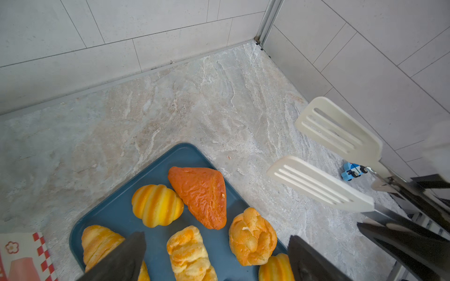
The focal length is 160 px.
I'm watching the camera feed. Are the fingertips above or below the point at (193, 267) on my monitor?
Above.
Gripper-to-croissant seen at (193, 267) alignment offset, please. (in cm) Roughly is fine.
4 to the left / 18 down
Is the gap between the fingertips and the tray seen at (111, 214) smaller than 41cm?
Yes.
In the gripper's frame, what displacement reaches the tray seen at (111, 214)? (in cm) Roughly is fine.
19 to the left / 14 down / 15 forward
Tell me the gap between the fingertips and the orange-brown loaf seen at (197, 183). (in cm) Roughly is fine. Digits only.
20
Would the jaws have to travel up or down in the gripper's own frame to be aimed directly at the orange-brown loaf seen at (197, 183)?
down
